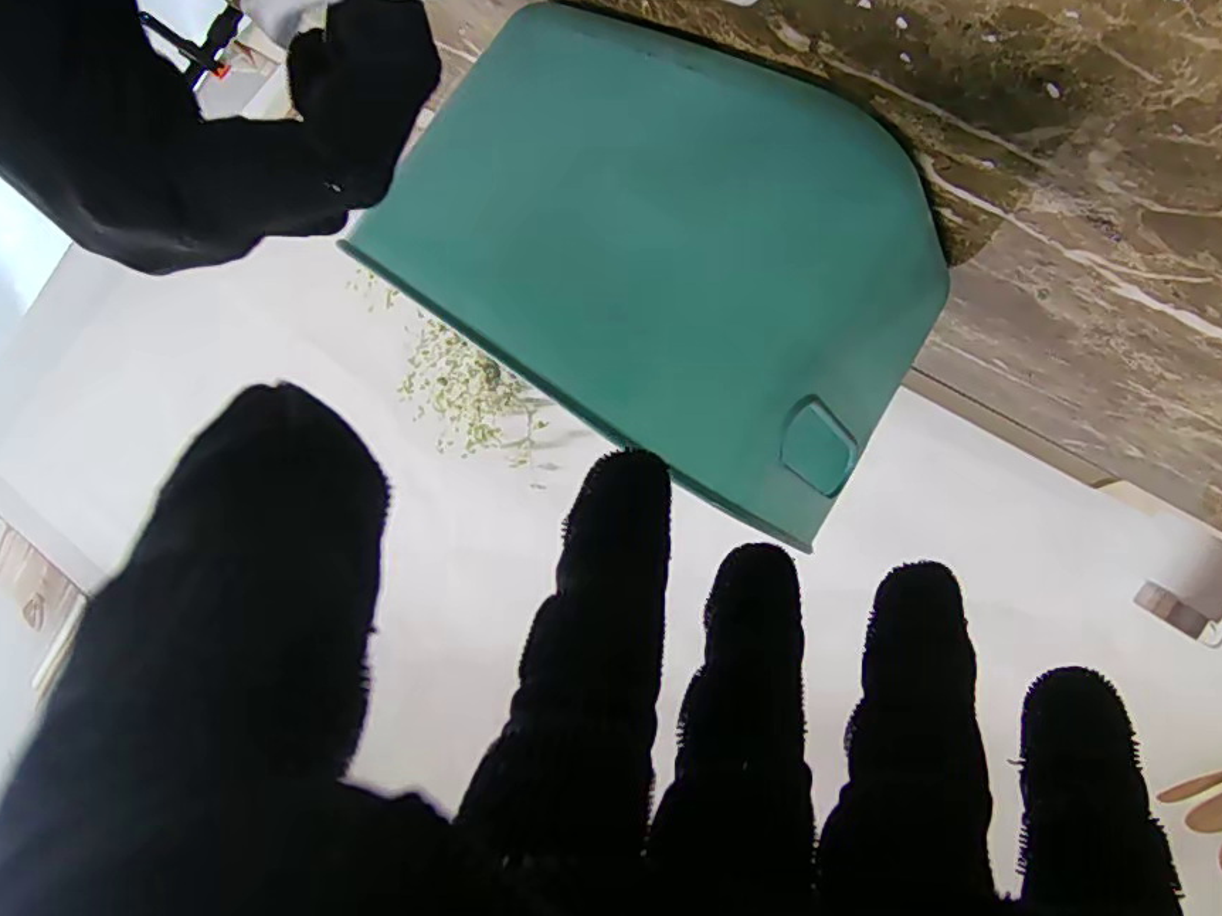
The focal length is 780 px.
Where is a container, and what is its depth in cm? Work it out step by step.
Position in the image: (674, 263)
Edge pixels: (568, 408), (782, 72)
Span in pixels = √((782 − 568)² + (408 − 72)²) = 398 px
True span ≈ 14.4 cm
Depth = focal length × true span / span in pixels = 780 × 14.4 / 398 = 28.2 cm
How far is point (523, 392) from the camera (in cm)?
75.8
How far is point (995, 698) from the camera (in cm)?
57.5
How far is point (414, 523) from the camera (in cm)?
76.3
